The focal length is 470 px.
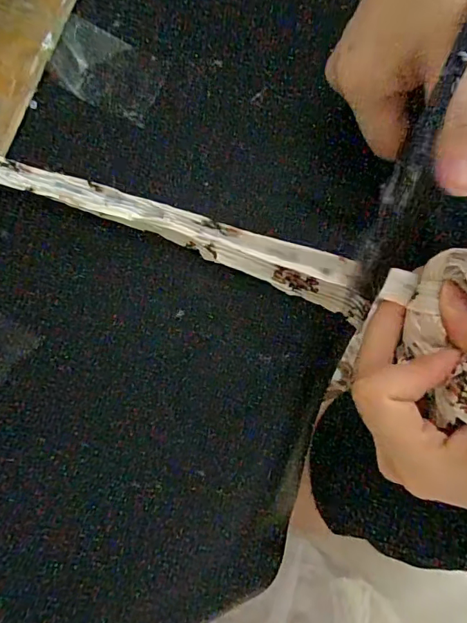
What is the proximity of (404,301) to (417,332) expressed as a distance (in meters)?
0.016

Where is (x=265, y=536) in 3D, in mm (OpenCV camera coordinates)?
(19, 132, 290)

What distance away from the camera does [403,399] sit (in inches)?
7.75

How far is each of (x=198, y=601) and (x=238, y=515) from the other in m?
0.050

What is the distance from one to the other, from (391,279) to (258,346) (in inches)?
5.11

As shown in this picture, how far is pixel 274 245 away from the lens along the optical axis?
241mm

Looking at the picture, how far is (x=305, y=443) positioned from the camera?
12.43 inches

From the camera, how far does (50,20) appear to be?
0.919 feet

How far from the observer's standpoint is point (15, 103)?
274mm

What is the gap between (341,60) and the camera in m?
0.219

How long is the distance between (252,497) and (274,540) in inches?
1.08

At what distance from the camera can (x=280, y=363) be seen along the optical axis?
1.087 ft

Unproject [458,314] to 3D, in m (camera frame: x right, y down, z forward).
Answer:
(0.101, 0.000, 0.212)

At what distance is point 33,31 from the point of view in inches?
11.01

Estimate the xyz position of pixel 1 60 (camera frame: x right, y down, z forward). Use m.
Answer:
(-0.138, -0.151, 0.275)

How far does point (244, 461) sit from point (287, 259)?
0.145 m

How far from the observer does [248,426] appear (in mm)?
323
